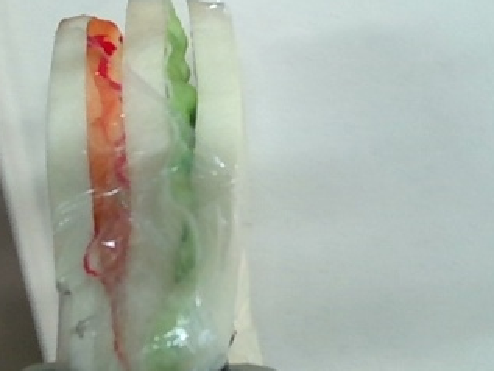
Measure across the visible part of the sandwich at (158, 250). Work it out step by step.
Actual span ≈ 4.1 cm
Edge pixels: (53, 250), (240, 250)
Apparent span = 240 - 53 = 187 px
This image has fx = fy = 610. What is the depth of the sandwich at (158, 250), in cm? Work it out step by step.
Depth = focal length * actual span / apparent span = 610 * 4.1 / 187 = 13.4 cm
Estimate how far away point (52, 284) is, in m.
0.290
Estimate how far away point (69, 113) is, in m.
0.146
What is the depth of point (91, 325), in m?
0.120
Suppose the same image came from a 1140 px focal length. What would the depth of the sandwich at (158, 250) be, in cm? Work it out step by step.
Depth = focal length * actual span / apparent span = 1140 * 4.1 / 187 = 25.0 cm
